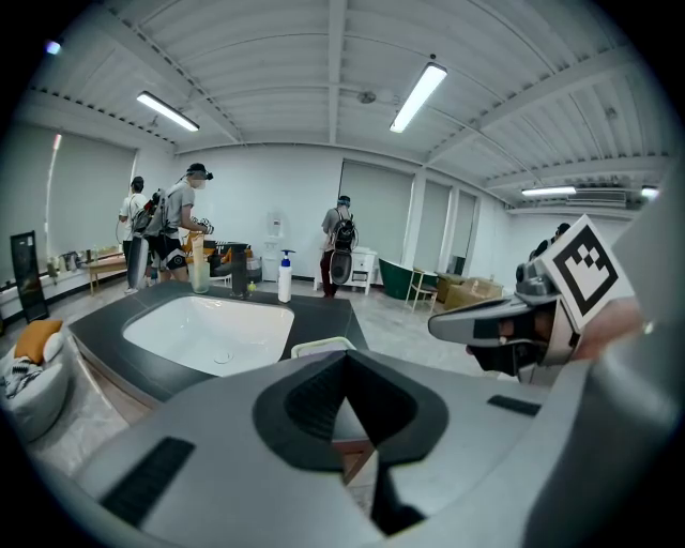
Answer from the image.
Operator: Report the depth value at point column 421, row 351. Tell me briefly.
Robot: Looks like 1.41 metres.
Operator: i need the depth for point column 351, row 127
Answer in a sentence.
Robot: The depth is 2.11 metres.
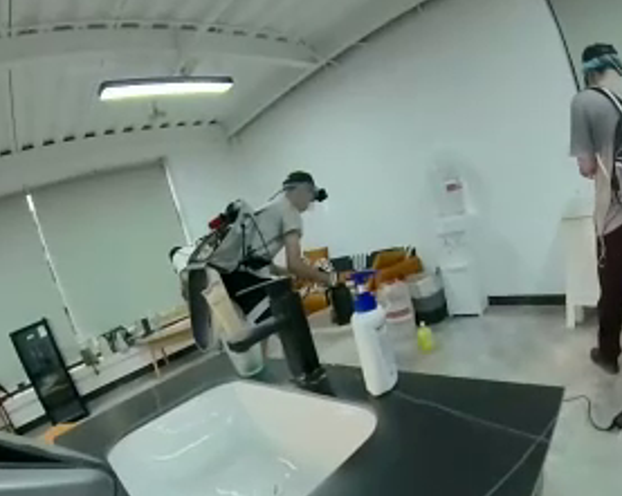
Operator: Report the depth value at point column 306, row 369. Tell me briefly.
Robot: Looks like 0.53 metres.
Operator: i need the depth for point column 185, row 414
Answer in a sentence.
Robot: The depth is 0.58 metres.
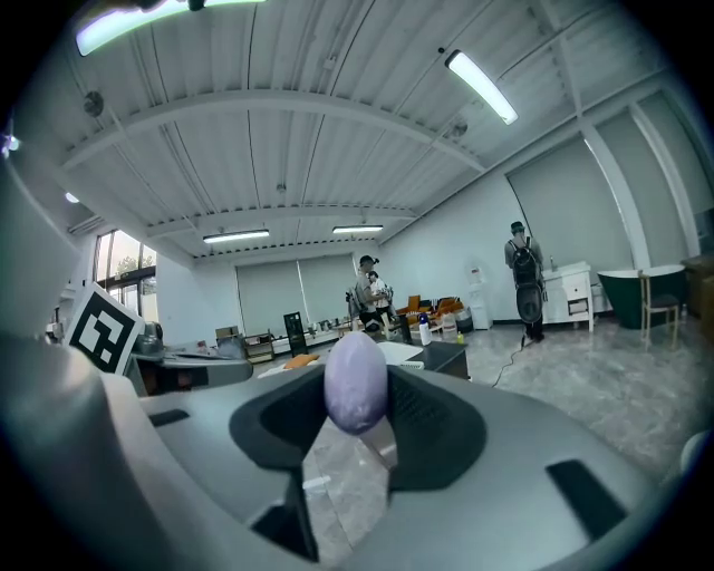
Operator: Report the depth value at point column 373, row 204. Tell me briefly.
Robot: Looks like 3.09 metres.
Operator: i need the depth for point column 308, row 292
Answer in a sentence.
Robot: The depth is 4.49 metres.
